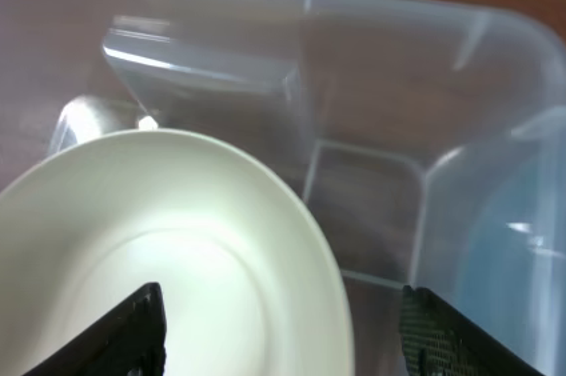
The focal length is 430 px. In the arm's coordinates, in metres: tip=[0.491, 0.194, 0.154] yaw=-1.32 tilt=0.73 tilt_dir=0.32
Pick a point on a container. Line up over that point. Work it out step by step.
Container: pixel (399, 99)
Where the gripper would land: (308, 292)
Offset right in the image ≈ 0.043 m
Offset up in the image ≈ 0.088 m
Image right, in the arm's axes = (cos(yaw), sin(yaw)) = (cos(-1.32), sin(-1.32)) = (0.248, -0.969)
Image up, in the arm's axes = (-sin(yaw), cos(yaw)) = (0.969, 0.248)
Move = offset right × image right + offset up × image up = 0.043 × (0.248, -0.969) + 0.088 × (0.969, 0.248) = (0.096, -0.020) m
Goal = tip + move = (0.491, 0.194) + (0.096, -0.020) = (0.587, 0.174) m
Length of the move = √(0.096² + (-0.020)²) = 0.098 m
Lined up before moving (within 0.02 m)? 0.098 ≥ 0.02, so no
